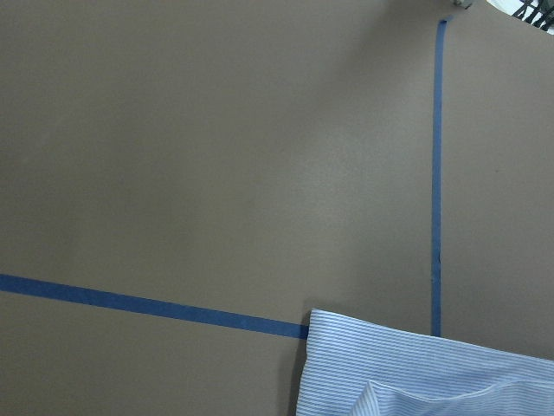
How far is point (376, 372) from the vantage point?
0.994 feet

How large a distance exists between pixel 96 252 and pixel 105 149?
74mm

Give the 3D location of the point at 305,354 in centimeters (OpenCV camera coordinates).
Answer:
(2.0, 10.7, 29.8)

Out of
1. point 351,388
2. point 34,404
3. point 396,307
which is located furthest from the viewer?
point 396,307

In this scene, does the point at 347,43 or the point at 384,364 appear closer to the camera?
the point at 384,364

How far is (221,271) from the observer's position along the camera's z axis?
292mm

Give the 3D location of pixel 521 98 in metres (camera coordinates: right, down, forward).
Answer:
(0.270, -0.124, 0.445)

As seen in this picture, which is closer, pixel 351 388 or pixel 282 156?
pixel 351 388

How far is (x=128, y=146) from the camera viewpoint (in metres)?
0.29

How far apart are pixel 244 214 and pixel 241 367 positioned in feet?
0.36

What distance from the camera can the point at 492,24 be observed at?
46.1 centimetres

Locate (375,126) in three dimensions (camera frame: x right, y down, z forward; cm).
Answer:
(9.0, -7.6, 36.9)

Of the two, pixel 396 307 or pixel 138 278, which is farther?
pixel 396 307

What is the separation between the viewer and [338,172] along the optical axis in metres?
0.34

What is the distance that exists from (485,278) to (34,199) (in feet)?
1.22

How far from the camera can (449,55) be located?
425 millimetres

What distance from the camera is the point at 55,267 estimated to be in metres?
0.26

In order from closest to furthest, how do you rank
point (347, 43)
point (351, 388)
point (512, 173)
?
point (351, 388) < point (347, 43) < point (512, 173)

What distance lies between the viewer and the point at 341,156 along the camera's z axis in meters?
0.35

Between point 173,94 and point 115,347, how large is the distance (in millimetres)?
189

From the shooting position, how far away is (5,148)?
26.7 centimetres

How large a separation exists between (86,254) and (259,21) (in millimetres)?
244

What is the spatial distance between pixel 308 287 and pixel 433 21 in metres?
0.32
